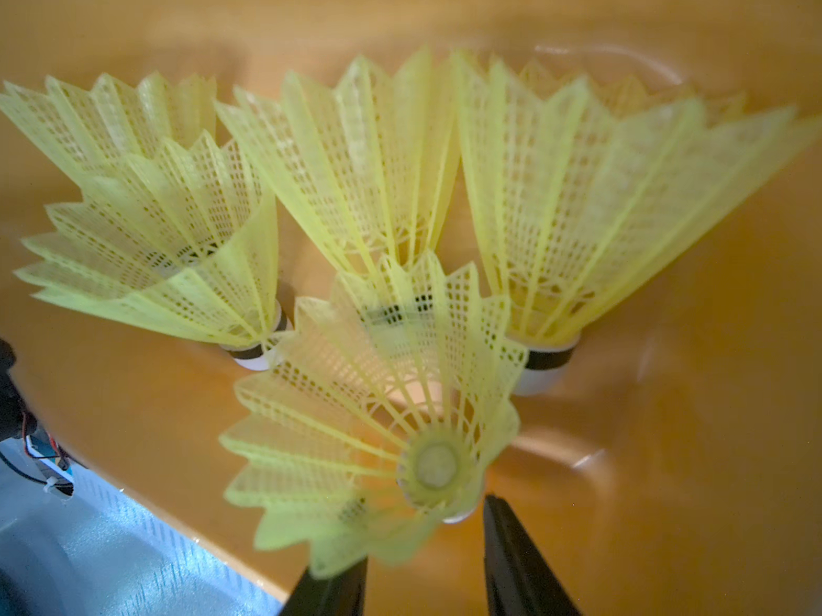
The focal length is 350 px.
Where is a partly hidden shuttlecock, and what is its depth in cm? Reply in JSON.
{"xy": [161, 255], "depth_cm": 12.1}
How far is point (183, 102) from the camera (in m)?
0.12
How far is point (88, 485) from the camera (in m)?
0.30
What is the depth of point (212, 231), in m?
0.12
